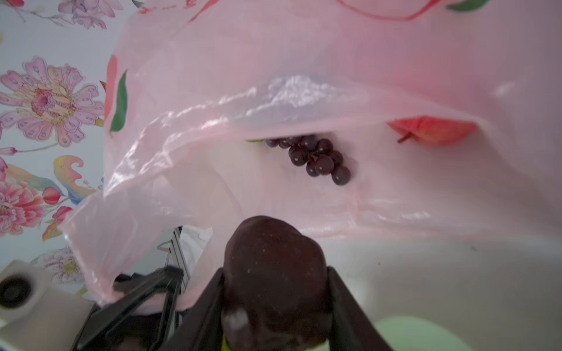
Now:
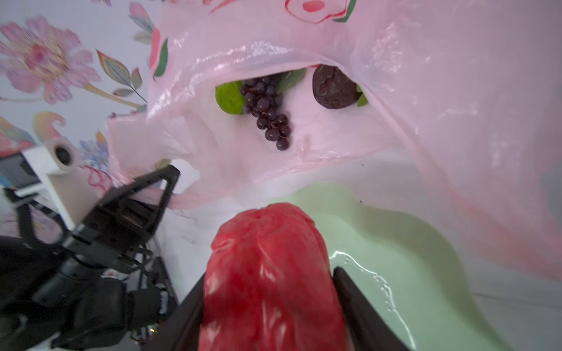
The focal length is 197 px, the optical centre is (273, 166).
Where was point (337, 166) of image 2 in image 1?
[422, 243]
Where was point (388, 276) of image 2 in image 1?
out of view
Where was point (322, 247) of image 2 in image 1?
moved
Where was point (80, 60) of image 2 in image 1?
[86, 96]
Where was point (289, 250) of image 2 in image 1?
moved
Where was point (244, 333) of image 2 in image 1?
moved
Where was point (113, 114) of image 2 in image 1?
hidden
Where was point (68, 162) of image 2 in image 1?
moved
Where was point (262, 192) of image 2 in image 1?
hidden
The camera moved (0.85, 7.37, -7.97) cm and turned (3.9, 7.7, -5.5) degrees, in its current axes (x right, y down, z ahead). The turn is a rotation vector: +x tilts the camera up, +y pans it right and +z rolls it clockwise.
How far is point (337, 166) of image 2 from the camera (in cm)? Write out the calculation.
In image 1: (422, 243)
Lens distortion: small
Without the rotation = (422, 243) rotated by (-3.9, -7.7, 5.5) degrees = (380, 264)
Shift in y = 264 - 166 = 98 px
Pixels from centre = 264 - 166 = 98 px
Depth = (focal length * move down - pixels from centre * move ahead) / shift = (197 * 7.37 - 98 * (-7.97)) / 98 = (1451.89 - (-781.06)) / 98 = 2232.95 / 98 = 22.8 cm
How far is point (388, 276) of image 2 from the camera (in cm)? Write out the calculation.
In image 1: out of view, so can't triangulate
Estimated depth ≈ 17.5 cm
